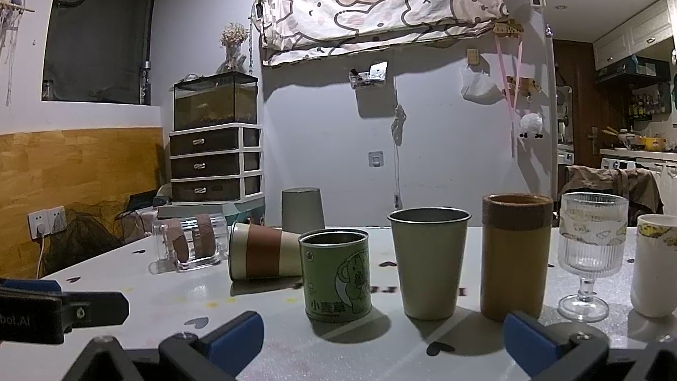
The grey-green cup seen at 335,264 is approximately 0.07 m in width.
The range from the camera to the grey-green cup seen at 335,264 is 0.36 m.
In the real scene, the grey-green cup seen at 335,264 and the white cup seen at 663,237 are separated by 0.32 m, point to point.
